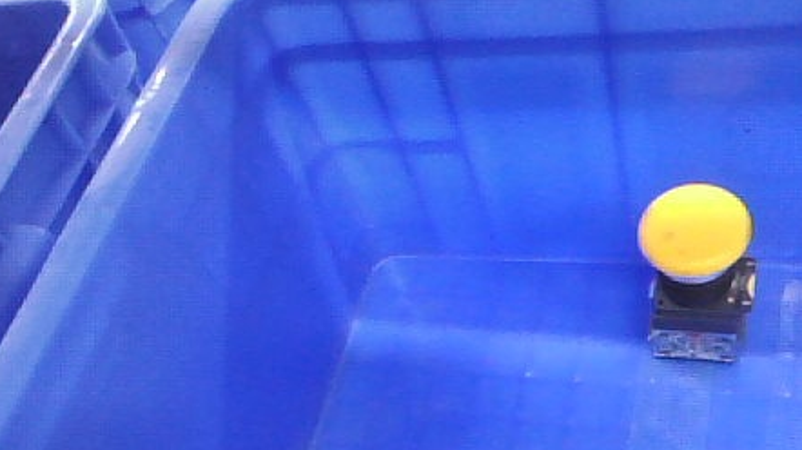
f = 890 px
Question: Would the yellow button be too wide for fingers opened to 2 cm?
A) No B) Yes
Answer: B)

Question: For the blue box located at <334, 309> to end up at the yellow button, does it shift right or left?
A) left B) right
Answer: B)

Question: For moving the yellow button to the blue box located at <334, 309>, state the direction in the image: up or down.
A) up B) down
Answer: B)

